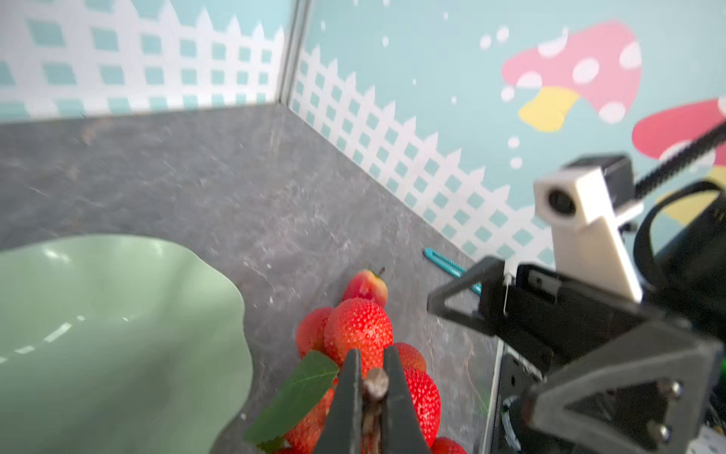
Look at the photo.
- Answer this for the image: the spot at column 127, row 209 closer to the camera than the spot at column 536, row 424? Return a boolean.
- false
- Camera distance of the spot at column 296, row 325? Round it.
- 12 inches
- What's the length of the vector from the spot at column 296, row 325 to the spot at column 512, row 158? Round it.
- 19 inches
